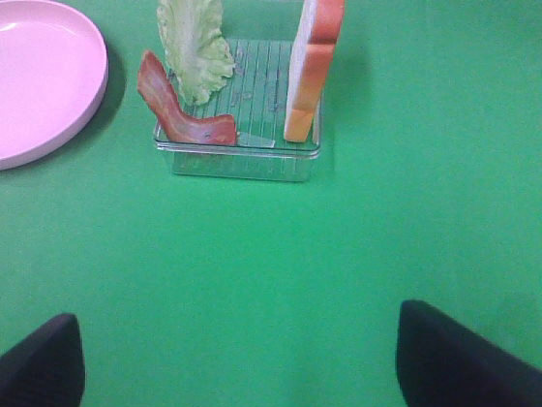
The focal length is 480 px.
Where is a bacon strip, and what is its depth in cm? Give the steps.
Pixel: (184, 128)
Endpoints: (137, 77), (221, 143)
Size in the image = sqrt((221 - 137)**2 + (143 - 77)**2) = 107 px
True size ~ 7.8 cm
Depth = focal length * true size / size in the image = 480 * 7.8 / 107 = 35.0 cm
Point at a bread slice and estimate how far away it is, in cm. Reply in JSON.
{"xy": [321, 15], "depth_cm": 29.3}
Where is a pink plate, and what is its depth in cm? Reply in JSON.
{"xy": [15, 68], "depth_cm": 45.9}
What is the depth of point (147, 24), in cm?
50.4
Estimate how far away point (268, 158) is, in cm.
38.2
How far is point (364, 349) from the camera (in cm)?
33.6
